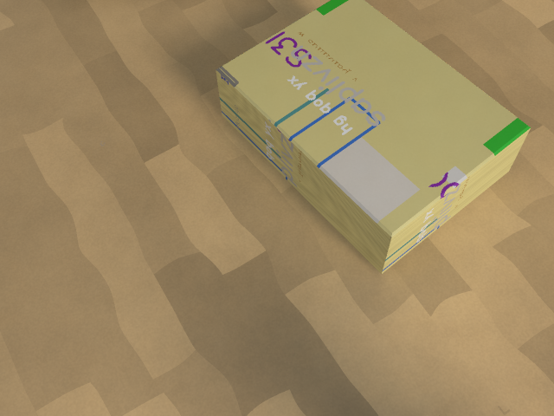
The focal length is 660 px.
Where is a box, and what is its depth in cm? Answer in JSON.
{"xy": [369, 126], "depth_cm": 22.3}
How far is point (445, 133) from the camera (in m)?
0.221
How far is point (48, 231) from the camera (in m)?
0.236
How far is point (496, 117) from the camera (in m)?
0.225
